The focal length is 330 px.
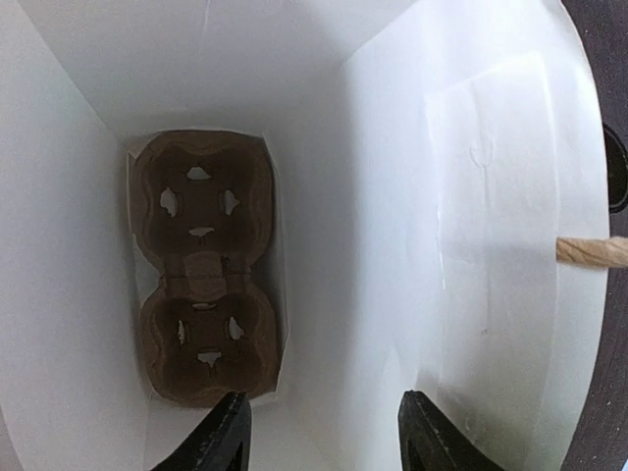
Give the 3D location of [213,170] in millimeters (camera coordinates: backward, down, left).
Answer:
(-237, -47, 78)

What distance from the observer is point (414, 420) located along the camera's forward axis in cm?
7.8

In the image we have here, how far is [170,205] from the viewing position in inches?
9.01

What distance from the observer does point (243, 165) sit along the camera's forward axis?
0.759 feet

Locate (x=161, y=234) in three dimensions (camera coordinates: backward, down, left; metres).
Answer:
(-0.220, 0.001, 0.113)

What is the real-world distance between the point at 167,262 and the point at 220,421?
0.169 meters

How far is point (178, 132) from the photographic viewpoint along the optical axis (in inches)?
8.19

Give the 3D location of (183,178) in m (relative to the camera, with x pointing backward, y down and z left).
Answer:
(-0.233, -0.041, 0.101)

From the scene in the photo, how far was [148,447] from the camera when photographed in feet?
0.554

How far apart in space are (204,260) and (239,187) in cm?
5.9

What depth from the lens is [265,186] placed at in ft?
0.767

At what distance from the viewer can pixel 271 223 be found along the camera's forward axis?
243 millimetres

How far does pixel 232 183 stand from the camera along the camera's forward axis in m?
0.244

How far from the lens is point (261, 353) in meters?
0.238
